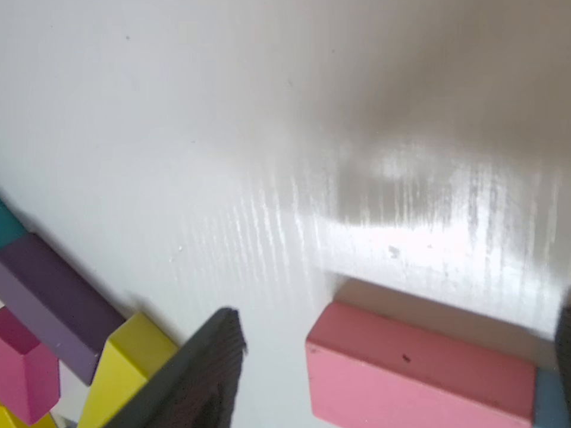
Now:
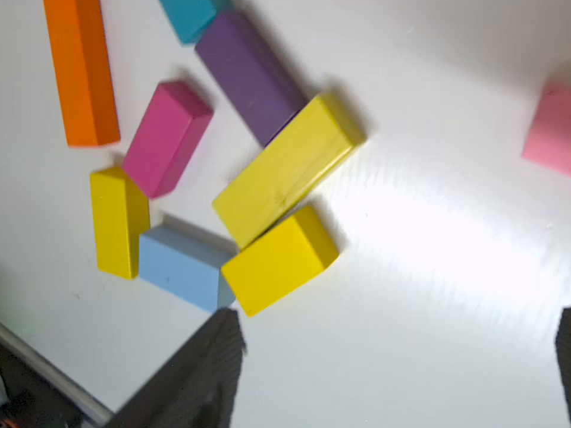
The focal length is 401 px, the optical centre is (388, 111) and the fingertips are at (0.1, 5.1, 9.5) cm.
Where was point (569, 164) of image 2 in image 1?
out of view
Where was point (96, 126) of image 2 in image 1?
out of view
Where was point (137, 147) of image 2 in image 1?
out of view
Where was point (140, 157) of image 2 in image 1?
[2, 388]
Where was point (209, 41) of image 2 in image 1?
out of view
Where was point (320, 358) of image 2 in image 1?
out of view
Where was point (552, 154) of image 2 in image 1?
[346, 415]
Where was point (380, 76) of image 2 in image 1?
[178, 293]
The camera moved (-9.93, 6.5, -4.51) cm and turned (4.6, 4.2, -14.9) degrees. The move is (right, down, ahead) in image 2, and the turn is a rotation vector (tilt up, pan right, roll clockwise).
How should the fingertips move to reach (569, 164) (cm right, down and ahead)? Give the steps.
In image 1: out of view, so can't triangulate
Depth ≈ 14.5 cm
Right of the camera = (x − centre x) × depth ÷ focal length = (569 − 388) × 14.5 ÷ 401 = 6.5 cm
Down from the camera = (y − centre y) × depth ÷ focal length = (164 − 111) × 14.5 ÷ 401 = 1.9 cm
From the fingertips = (right, down, depth) − fingertips = (6.5, 1.9, 14.5) − (0.1, 5.1, 9.5) = (6.4, -3.2, 5.0) cm
Between the fingers? no
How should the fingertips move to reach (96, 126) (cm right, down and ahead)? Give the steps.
In image 1: out of view, so can't triangulate
Depth ≈ 23.2 cm
Right of the camera = (x − centre x) × depth ÷ focal length = (96 − 388) × 23.2 ÷ 401 = -16.9 cm
Down from the camera = (y − centre y) × depth ÷ focal length = (126 − 111) × 23.2 ÷ 401 = 0.9 cm
From the fingertips = (right, down, depth) − fingertips = (-16.9, 0.9, 23.2) − (0.1, 5.1, 9.5) = (-17.0, -4.2, 13.7) cm
Between the fingers? no
